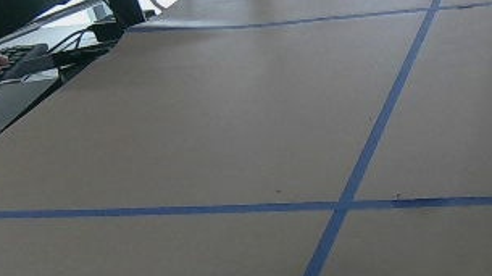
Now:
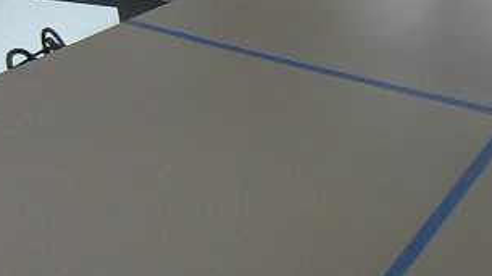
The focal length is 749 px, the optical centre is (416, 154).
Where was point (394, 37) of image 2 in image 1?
[205, 144]
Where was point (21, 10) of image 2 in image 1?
out of view
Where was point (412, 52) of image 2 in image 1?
[226, 157]
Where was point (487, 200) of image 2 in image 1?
out of view
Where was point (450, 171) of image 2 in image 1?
out of view
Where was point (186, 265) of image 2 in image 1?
out of view
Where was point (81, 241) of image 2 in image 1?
out of view
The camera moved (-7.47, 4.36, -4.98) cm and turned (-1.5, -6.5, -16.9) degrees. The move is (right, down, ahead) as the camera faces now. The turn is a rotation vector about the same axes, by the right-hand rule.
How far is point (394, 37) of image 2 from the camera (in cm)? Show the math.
In image 1: (205, 144)
Lens distortion: small
Corrected for the turn = (205, 144) rotated by (1.5, 6.5, 16.9) degrees = (307, 78)
Shift in x = 307 - 394 = -87 px
Pixels from centre = 307 - 416 = -109 px
Depth = (focal length * move right - pixels from centre * move ahead) / shift = (749 * (-7.47) - (-109) * (-4.98)) / (-87) = (-5595.03 - 542.82) / (-87) = -6137.85 / (-87) = 70.5 cm
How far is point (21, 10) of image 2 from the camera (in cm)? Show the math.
In image 1: out of view, so can't triangulate
Estimated depth: about 101.2 cm
